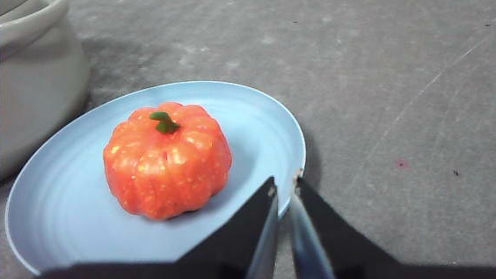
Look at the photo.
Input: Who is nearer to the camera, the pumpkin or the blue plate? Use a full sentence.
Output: Of the pumpkin and the blue plate, nearest the camera position is the pumpkin.
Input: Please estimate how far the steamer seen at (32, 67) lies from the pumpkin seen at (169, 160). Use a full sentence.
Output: The pumpkin lies at a distance from the steamer of about 13.3 centimeters.
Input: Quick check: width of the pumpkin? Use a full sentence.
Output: The span of the pumpkin from edge to edge is 7.7 centimeters.
